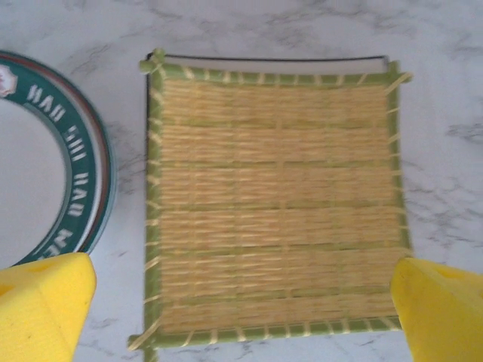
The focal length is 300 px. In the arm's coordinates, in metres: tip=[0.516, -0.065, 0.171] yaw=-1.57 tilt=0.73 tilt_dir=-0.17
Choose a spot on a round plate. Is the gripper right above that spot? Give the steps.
Round plate: pixel (56, 152)
Where the gripper would land: (218, 252)
Offset right in the image ≈ -0.121 m
Offset up in the image ≈ 0.070 m
Image right, in the arm's axes = (cos(yaw), sin(yaw)) = (cos(-1.57), sin(-1.57)) = (0.001, -1.000)
Image up, in the arm's axes = (-sin(yaw), cos(yaw)) = (1.000, 0.001)
Move = offset right × image right + offset up × image up = -0.121 × (0.001, -1.000) + 0.070 × (1.000, 0.001) = (0.070, 0.121) m
Goal = tip + move = (0.516, -0.065) + (0.070, 0.121) = (0.586, 0.056) m
Distance to move = √(0.070² + 0.121²) = 0.140 m
Lined up (within 0.02 m)? 0.140 ≥ 0.02, so no
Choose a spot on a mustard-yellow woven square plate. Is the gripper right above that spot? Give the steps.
Mustard-yellow woven square plate: pixel (277, 237)
Where the gripper would land: (218, 252)
Offset right in the image ≈ 0.046 m
Offset up in the image ≈ 0.012 m
Image right, in the arm's axes = (cos(yaw), sin(yaw)) = (cos(-1.57), sin(-1.57)) = (0.001, -1.000)
Image up, in the arm's axes = (-sin(yaw), cos(yaw)) = (1.000, 0.001)
Move = offset right × image right + offset up × image up = 0.046 × (0.001, -1.000) + 0.012 × (1.000, 0.001) = (0.012, -0.046) m
Goal = tip + move = (0.516, -0.065) + (0.012, -0.046) = (0.528, -0.111) m
Distance to move = √(0.012² + (-0.046)²) = 0.048 m
Lined up (within 0.02 m)? 0.048 ≥ 0.02, so no
